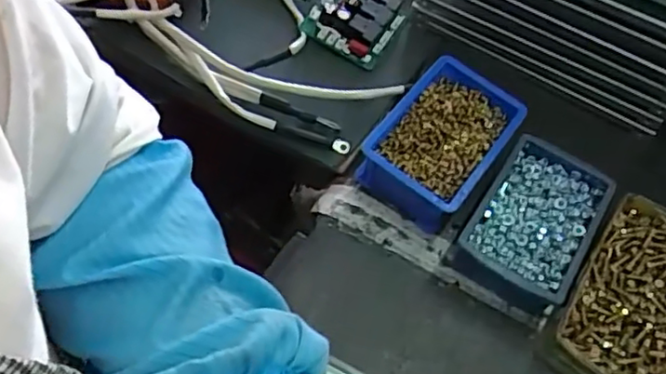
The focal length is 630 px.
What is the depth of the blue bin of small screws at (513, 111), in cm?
57.3
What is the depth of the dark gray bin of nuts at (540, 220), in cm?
54.7
